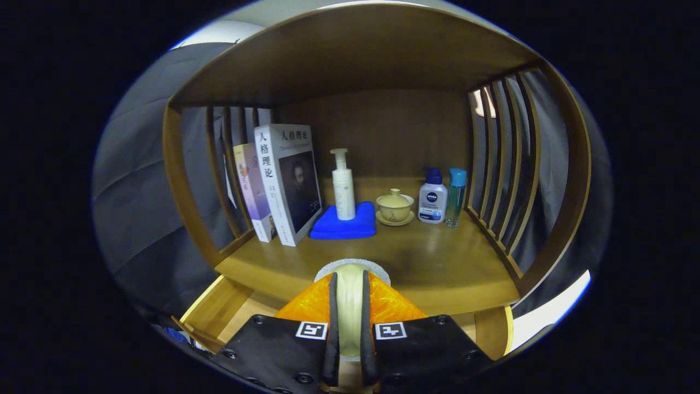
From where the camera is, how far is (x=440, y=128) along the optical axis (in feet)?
1.22

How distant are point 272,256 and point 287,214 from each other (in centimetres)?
10.1

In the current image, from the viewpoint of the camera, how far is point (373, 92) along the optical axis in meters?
0.37

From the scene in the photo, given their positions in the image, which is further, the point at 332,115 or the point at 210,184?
the point at 210,184

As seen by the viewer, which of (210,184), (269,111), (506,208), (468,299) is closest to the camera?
(468,299)

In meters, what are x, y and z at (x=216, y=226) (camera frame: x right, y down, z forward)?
(-0.656, 0.120, 0.662)

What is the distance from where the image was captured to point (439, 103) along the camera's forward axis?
34.3 cm

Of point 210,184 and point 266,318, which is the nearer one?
point 266,318

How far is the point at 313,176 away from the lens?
1.389 ft

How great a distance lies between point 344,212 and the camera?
404mm

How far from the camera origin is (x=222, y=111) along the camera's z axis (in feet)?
0.84

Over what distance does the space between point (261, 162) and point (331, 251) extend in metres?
0.23

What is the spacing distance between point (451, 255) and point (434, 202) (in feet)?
0.46

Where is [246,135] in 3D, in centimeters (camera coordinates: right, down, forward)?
(-25.7, -18.8, 33.9)

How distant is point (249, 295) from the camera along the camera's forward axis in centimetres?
31.3

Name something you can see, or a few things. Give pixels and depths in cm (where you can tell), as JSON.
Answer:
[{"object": "white pump bottle", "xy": [343, 189], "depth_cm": 38.5}, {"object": "folded blue cloth", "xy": [344, 224], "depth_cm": 37.2}, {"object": "open drawer", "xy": [219, 312]}, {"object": "wooden countertop", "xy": [437, 268], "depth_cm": 24.8}, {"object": "slatted wooden shelf", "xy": [508, 181]}, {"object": "small lidded ceramic cup", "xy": [395, 205], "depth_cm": 36.1}]

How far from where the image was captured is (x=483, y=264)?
0.746 ft

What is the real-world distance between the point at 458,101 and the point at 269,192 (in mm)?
502
